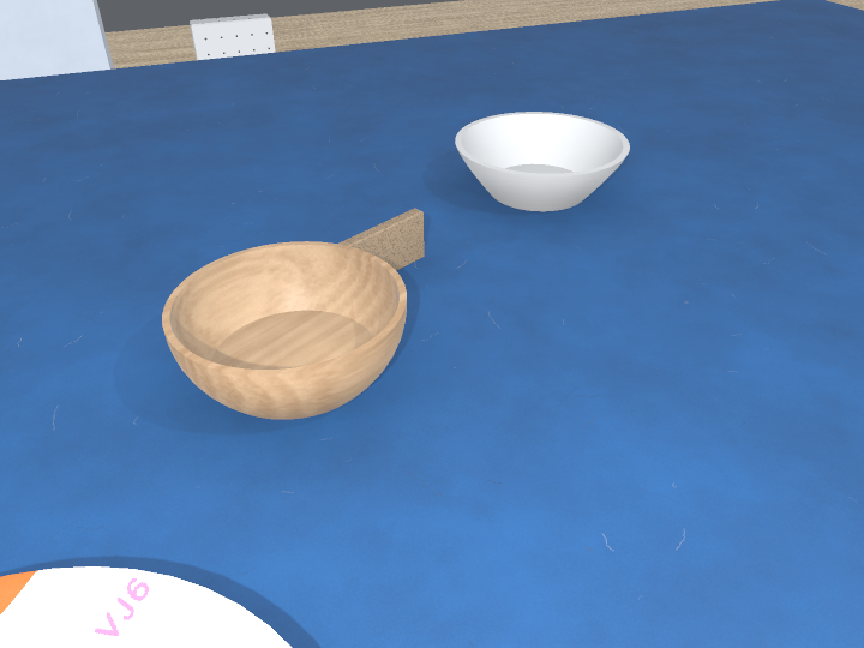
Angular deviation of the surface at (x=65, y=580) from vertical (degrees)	63 deg
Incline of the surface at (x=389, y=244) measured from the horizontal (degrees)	90 deg
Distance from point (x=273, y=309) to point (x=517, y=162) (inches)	10 inches
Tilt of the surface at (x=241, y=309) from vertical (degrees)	30 deg
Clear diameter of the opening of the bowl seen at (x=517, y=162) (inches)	4 inches
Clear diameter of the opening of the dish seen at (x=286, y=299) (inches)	4 inches
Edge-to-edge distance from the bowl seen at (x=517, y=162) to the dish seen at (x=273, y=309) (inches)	5 inches
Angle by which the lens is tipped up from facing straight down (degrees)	55 deg
